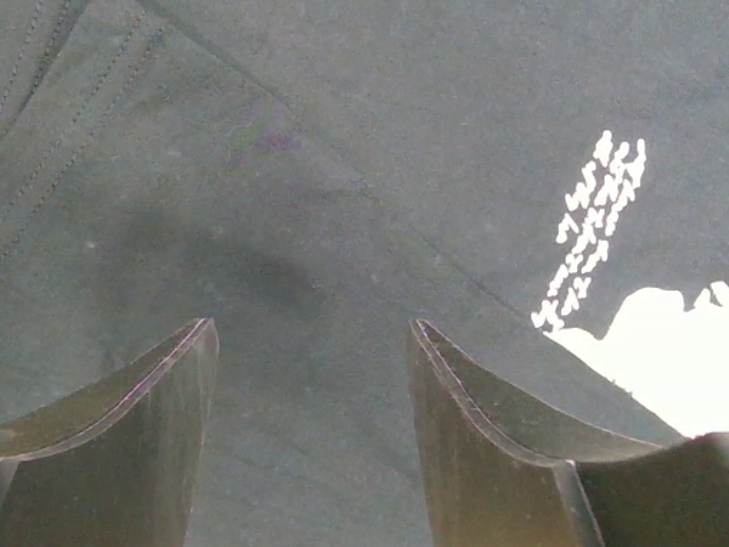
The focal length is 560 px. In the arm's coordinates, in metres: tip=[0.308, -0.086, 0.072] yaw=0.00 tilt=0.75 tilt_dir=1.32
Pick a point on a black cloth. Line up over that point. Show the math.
Black cloth: at (308, 131)
Going straight down, the gripper lands at: (281, 291)
Offset right in the picture ~ 0.010 m
Offset up in the picture ~ 0.057 m
Picture right, in the arm's axes = (cos(yaw), sin(yaw)) = (cos(0.00), sin(0.00)) = (1.000, 0.000)
Picture up, in the arm's axes = (-sin(yaw), cos(yaw)) = (0.000, 1.000)
Move = offset right * picture right + offset up * picture up = 0.010 * (1.000, 0.000) + 0.057 * (0.000, 1.000) = (0.010, 0.057) m
Target = tip + move = (0.308, -0.086) + (0.010, 0.057) = (0.318, -0.029) m
Length of the move = sqrt(0.010**2 + 0.057**2) = 0.058 m
Lined up already (within 0.02 m)? 0.058 >= 0.02, so no
